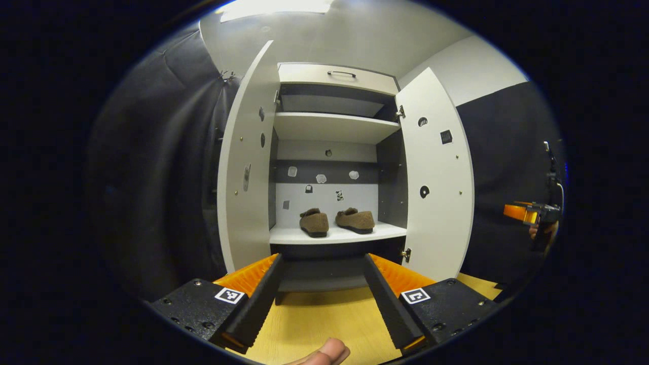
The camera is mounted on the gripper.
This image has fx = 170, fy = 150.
(1) What is the distance between the camera and the shoe cabinet near (335, 126)? (Unit: centimetres) A rough figure will do. Number only.
Solution: 61
(2) Straight-line distance, pixel (201, 218) to pixel (209, 271)? (Unit: centimetres) A rough figure will do. Number only.
Solution: 32
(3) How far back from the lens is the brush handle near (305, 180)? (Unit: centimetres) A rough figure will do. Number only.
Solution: Not in frame.
(4) Looking at this photo, is pixel (364, 154) farther from the camera than pixel (412, 132)? Answer yes or no.
Solution: Yes.
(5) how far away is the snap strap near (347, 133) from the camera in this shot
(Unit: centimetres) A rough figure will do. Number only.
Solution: No snap strap visible.
